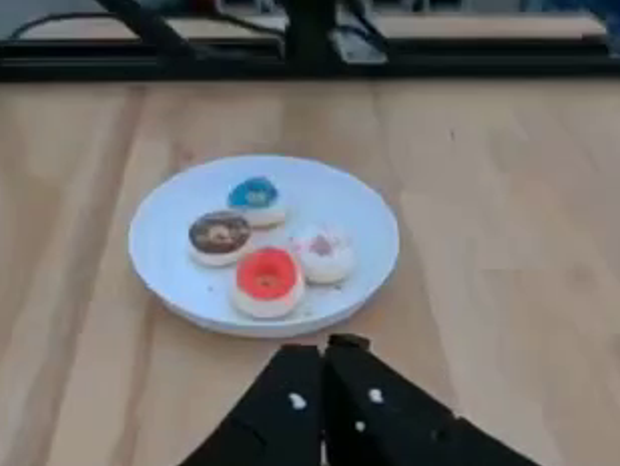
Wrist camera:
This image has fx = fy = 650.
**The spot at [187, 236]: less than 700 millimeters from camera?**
Yes

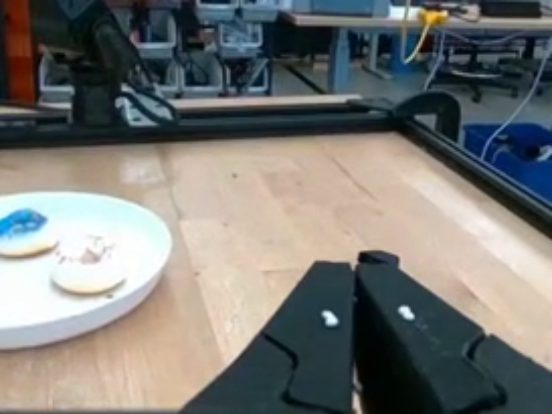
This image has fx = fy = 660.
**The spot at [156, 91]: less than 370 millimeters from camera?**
No

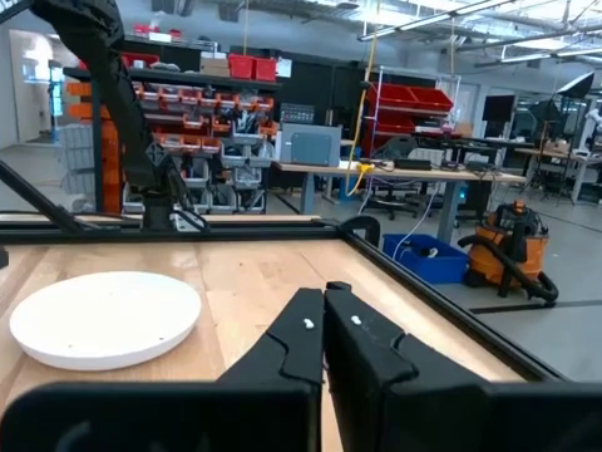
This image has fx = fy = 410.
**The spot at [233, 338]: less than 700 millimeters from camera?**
Yes

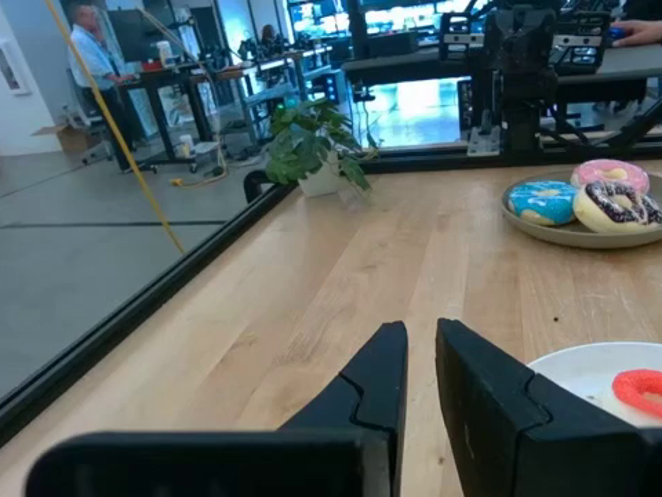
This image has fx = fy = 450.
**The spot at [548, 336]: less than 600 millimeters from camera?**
Yes

